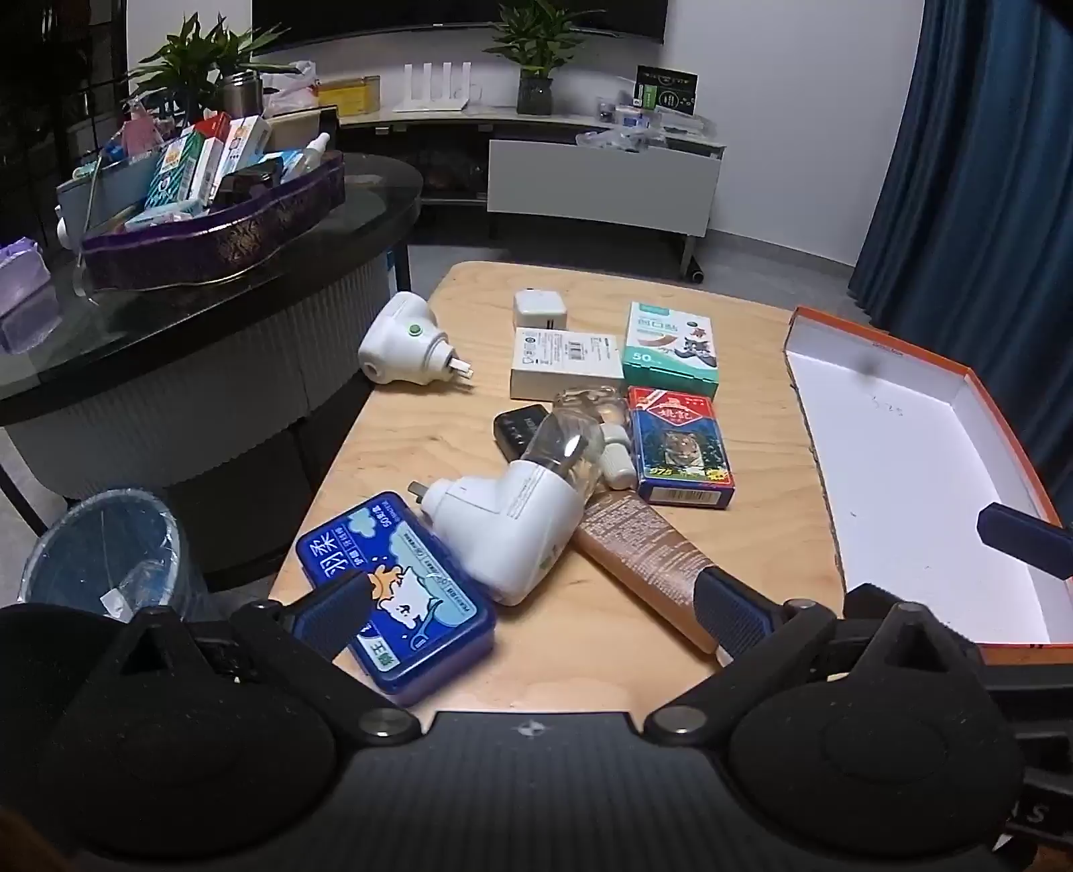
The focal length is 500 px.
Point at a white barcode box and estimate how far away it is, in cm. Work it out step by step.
Location: (553, 361)
Edge pixels: (512, 363), (621, 368)
Apparent size = √((621 − 512)² + (368 − 363)²) = 109 px
Actual size ≈ 7.5 cm
Depth = focal length × actual size ÷ apparent size = 500 × 7.5 ÷ 109 = 34.4 cm
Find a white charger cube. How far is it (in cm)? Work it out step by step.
Location: (542, 310)
Edge pixels: (513, 308), (566, 310)
Apparent size = √((566 − 513)² + (310 − 308)²) = 53 px
Actual size ≈ 4.3 cm
Depth = focal length × actual size ÷ apparent size = 500 × 4.3 ÷ 53 = 40.6 cm
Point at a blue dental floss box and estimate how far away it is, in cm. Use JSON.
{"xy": [430, 625], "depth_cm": 19.2}
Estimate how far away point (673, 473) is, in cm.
28.1
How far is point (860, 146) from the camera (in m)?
1.256
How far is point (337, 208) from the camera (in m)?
0.470
